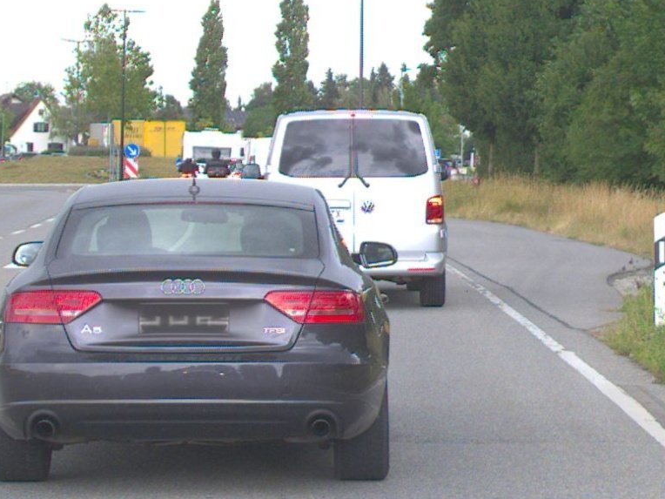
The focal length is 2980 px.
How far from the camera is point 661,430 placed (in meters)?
16.6

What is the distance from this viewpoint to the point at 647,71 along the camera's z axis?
77.4 meters

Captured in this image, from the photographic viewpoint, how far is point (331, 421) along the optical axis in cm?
1274

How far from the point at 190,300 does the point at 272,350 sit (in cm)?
41

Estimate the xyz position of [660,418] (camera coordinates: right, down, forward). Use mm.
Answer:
(1911, 982, 17377)

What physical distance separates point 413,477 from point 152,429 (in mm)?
1556

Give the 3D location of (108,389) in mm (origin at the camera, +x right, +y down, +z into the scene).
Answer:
(-945, 589, 12672)

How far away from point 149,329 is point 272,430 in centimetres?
69

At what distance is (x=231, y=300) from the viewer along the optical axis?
12732 mm

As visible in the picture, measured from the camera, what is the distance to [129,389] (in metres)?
12.7

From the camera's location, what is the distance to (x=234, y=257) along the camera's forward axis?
42.5 feet

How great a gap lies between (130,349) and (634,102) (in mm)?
64558

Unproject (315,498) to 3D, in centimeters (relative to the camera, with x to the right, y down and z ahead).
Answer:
(-8, 109, 1322)

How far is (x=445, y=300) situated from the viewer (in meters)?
30.5

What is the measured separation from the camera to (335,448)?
1300 cm

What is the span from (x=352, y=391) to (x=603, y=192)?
59.7 metres

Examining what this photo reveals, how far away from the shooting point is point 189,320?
42.2 feet

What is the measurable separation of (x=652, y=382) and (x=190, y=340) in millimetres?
7697
